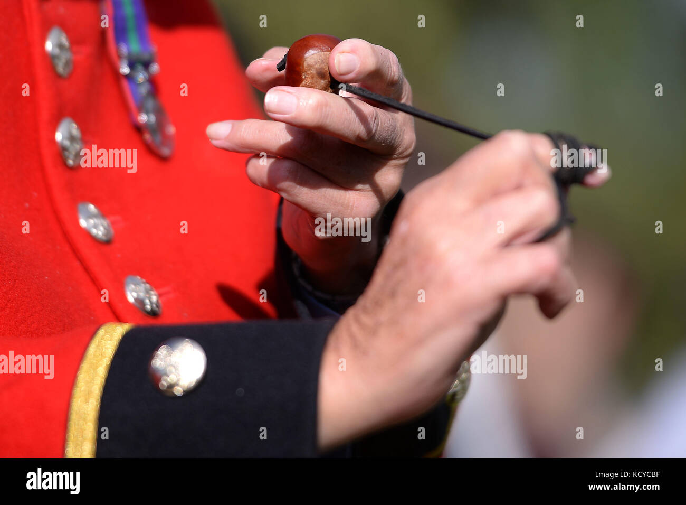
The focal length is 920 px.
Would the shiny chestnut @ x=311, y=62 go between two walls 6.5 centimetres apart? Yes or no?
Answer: Yes.
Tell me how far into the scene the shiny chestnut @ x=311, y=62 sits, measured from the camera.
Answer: 0.464 metres.
